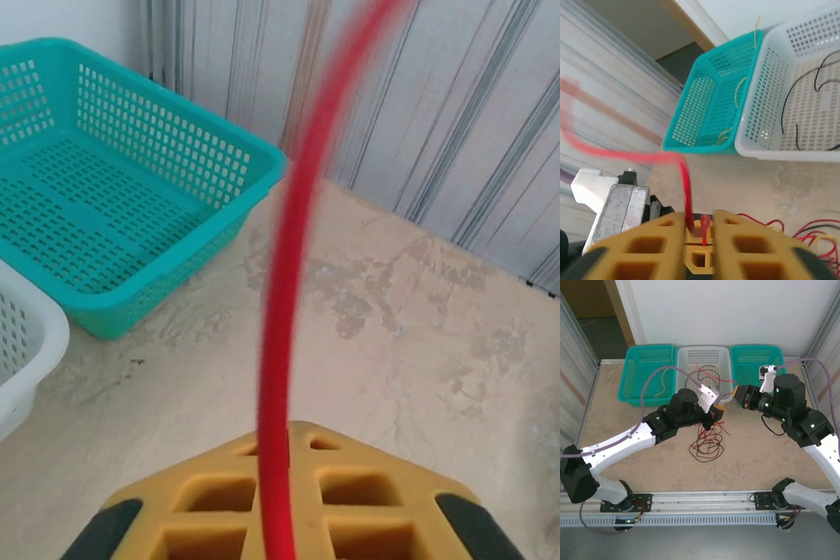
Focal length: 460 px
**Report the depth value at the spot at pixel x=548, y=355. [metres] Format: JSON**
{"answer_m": 0.489}

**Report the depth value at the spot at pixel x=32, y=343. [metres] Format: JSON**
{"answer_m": 0.309}

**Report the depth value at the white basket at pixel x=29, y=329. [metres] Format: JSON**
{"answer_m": 0.305}

